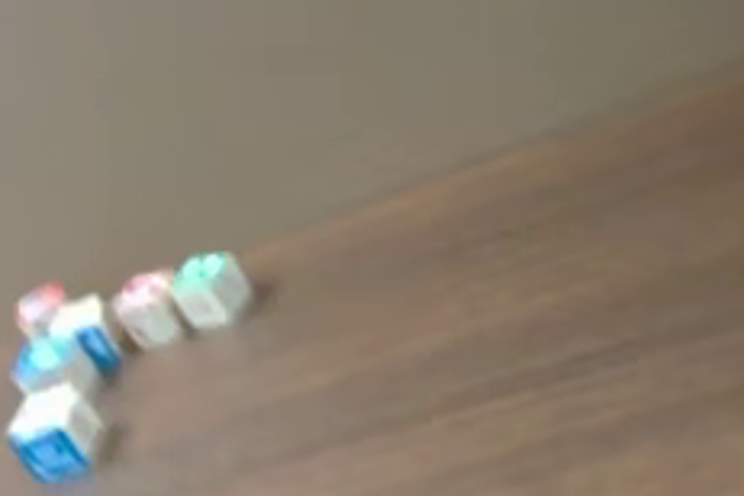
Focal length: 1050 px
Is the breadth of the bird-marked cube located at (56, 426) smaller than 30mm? No.
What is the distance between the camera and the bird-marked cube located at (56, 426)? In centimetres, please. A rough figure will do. I'd estimate 51cm.
